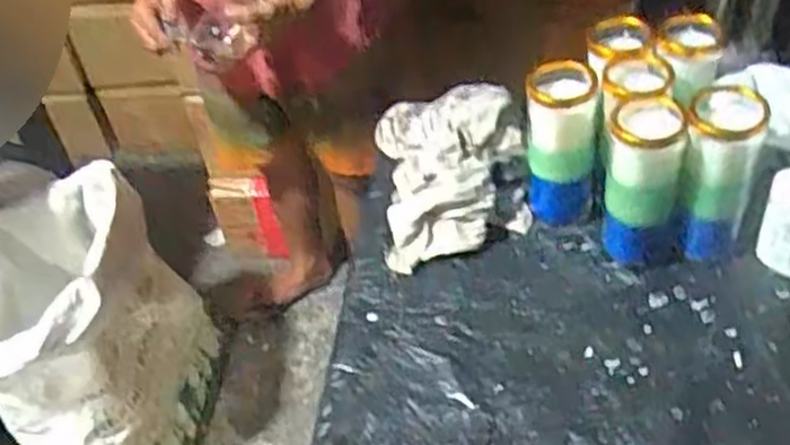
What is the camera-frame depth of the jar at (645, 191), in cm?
82.6
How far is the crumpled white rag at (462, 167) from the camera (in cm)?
97.4
